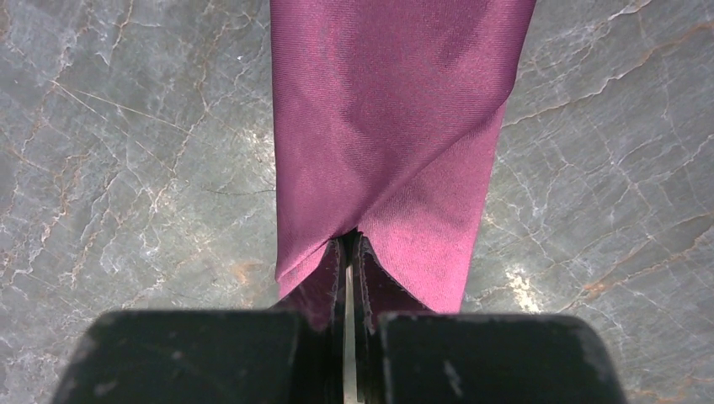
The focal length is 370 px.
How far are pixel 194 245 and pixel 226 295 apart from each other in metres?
0.035

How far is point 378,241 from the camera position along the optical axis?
168 millimetres

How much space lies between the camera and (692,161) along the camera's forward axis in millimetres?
149

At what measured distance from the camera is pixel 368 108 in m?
0.144

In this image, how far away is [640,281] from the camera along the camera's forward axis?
0.178 meters

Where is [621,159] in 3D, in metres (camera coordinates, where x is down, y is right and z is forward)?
(-0.018, 0.112, 0.151)

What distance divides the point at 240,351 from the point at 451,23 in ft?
0.438

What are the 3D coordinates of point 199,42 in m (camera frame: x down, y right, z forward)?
(-0.064, -0.062, 0.145)

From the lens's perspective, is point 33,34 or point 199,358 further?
point 33,34

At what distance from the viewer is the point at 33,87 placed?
0.524 ft

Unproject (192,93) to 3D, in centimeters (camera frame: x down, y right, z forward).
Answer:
(-4.7, -6.9, 15.4)

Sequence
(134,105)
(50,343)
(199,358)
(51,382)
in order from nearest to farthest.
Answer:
(199,358)
(134,105)
(50,343)
(51,382)

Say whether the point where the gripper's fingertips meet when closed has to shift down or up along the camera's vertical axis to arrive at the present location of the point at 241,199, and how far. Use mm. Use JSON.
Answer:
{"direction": "up", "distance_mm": 19}

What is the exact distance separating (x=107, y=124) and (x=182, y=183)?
41 mm

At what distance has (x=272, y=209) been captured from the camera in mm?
178

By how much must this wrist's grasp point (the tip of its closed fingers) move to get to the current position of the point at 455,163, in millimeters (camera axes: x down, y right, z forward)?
(-34, 45, 6)

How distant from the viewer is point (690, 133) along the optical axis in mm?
144

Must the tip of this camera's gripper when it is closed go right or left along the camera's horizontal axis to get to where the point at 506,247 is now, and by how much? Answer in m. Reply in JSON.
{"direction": "right", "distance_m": 0.075}

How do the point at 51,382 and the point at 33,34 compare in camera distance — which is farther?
the point at 51,382

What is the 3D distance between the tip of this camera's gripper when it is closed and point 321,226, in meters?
0.017

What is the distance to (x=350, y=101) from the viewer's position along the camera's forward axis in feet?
0.468

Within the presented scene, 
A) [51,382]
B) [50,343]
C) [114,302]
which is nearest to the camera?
[114,302]

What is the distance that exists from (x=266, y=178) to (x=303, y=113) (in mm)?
41

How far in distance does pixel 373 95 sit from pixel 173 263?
0.142 meters

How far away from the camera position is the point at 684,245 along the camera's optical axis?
0.546ft

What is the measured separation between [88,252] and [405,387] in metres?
0.229
